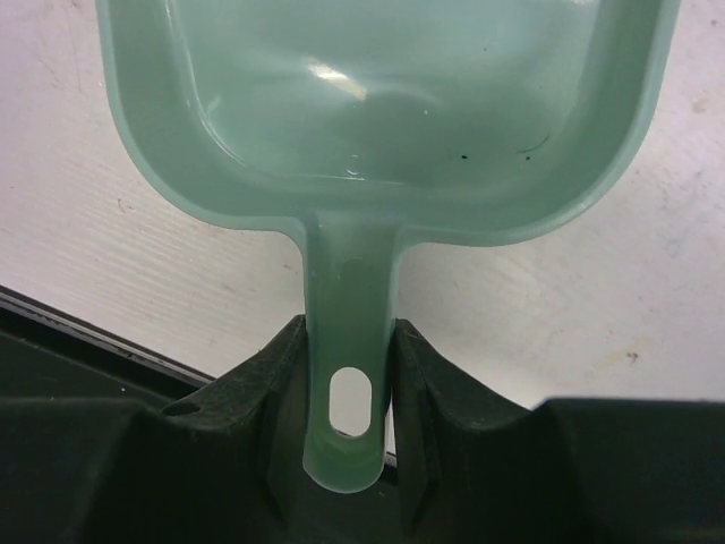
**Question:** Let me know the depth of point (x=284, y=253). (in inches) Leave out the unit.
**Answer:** 6.7

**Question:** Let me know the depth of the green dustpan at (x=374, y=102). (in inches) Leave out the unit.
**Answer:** 5.6

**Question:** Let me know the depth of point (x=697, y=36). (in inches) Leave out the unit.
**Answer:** 5.4

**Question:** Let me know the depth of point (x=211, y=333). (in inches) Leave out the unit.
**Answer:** 7.4

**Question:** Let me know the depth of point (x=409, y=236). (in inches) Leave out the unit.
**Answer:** 5.4

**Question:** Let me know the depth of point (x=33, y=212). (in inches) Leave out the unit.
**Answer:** 6.4

